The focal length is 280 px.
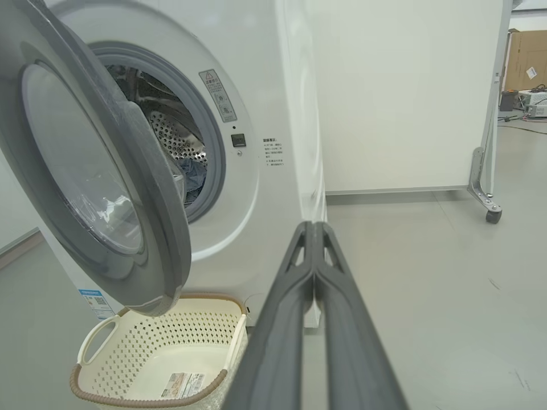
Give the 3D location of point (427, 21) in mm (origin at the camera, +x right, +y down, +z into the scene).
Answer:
(455, -550, 770)

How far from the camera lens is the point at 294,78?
1.424 ft

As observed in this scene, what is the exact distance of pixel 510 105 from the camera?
2107mm

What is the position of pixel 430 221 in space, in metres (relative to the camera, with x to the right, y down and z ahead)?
(0.559, 0.059, 0.940)

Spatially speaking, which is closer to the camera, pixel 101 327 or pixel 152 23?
pixel 152 23

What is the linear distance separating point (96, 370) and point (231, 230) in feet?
1.166

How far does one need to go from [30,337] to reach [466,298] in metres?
1.123

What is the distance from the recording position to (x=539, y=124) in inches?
68.06

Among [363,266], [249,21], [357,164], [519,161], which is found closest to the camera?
[249,21]

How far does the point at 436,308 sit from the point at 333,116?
2.185 ft

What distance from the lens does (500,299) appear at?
60.8 centimetres

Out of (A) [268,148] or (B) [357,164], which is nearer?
(A) [268,148]

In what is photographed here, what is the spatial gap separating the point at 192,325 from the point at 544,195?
1310mm

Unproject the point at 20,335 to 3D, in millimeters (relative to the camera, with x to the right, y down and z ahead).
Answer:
(-675, 349, 774)

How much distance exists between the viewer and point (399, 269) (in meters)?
0.760

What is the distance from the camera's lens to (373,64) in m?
0.850

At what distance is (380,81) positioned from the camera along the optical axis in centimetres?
87.0

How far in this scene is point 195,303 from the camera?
24.05 inches

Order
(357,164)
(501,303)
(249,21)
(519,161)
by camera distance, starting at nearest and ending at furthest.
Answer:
(249,21) → (501,303) → (357,164) → (519,161)

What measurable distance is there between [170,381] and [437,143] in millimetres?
1044

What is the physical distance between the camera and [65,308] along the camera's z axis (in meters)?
0.845

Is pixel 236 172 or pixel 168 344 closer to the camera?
pixel 236 172

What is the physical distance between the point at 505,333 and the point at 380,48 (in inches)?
32.81
